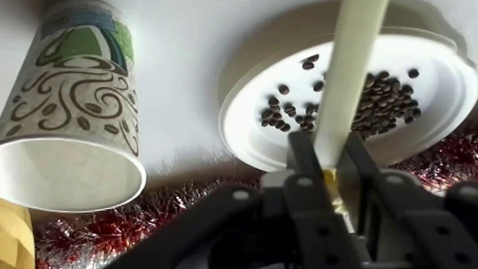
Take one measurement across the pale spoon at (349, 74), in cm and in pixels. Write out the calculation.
Real size ≈ 1.2 cm
Edges: (328, 68), (365, 79)
Apparent size = √((365 - 328)² + (79 - 68)²) = 39 px
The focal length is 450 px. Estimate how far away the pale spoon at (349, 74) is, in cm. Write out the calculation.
Depth = focal length · real size / apparent size = 450 · 1.2 / 39 = 13.8 cm
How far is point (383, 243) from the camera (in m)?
0.123
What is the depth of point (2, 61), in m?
0.334
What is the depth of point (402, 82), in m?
0.385
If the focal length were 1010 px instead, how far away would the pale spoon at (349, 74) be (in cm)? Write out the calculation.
Depth = focal length · real size / apparent size = 1010 · 1.2 / 39 = 31.1 cm
